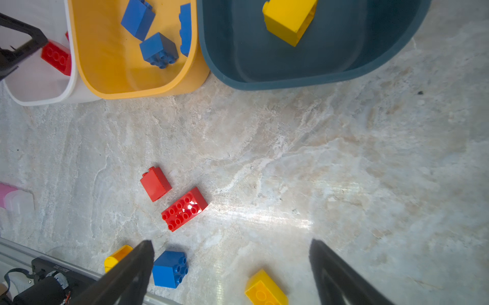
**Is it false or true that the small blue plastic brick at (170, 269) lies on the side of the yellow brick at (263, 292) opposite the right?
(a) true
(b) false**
a

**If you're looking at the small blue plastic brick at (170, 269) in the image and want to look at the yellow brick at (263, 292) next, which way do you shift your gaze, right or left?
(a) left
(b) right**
b

